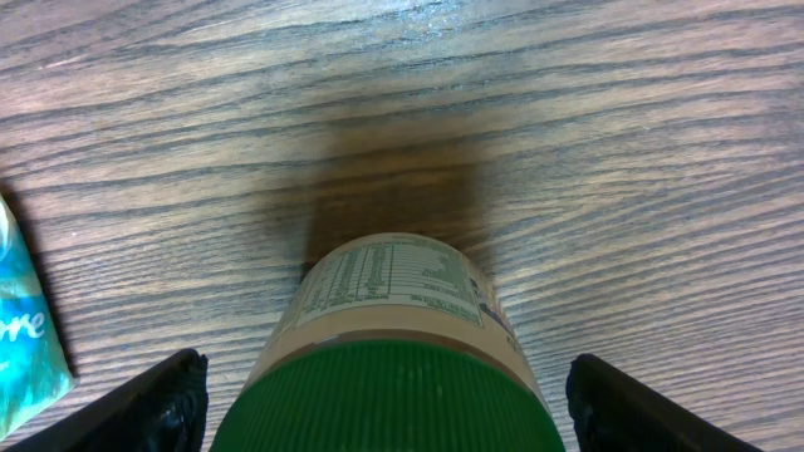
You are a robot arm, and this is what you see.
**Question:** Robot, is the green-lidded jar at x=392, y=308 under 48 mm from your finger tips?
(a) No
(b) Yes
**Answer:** b

